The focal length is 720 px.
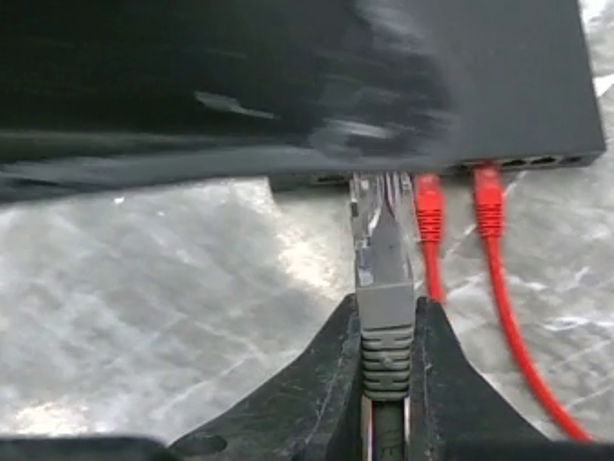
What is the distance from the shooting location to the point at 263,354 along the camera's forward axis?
0.326m

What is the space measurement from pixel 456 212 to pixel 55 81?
0.279m

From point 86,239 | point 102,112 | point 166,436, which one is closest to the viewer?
point 102,112

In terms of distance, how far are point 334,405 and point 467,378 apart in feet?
0.066

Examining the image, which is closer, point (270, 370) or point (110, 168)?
point (110, 168)

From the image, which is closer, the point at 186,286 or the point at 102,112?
the point at 102,112

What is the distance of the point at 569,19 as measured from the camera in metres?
0.335

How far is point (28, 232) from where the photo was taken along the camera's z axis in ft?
1.120

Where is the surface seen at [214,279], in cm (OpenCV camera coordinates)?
(-4.1, 2.2, 33.5)

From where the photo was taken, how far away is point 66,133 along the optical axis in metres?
0.082

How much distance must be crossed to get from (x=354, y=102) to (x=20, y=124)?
0.037 meters

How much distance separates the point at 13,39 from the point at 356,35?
0.037 meters

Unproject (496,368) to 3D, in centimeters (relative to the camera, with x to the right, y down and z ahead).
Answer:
(8.7, 6.4, 32.2)

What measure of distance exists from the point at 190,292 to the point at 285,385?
24.0 cm

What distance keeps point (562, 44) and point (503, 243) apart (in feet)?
0.329

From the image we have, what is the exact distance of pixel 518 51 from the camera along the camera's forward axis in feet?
1.089

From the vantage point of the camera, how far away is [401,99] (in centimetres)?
9.1

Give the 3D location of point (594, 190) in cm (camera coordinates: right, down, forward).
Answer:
(14.3, -2.0, 34.1)

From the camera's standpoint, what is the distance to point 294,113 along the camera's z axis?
88 mm

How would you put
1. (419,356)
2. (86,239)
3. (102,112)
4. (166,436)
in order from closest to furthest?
(102,112)
(419,356)
(166,436)
(86,239)

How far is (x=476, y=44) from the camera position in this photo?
333 millimetres

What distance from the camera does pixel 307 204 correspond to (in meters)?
0.342
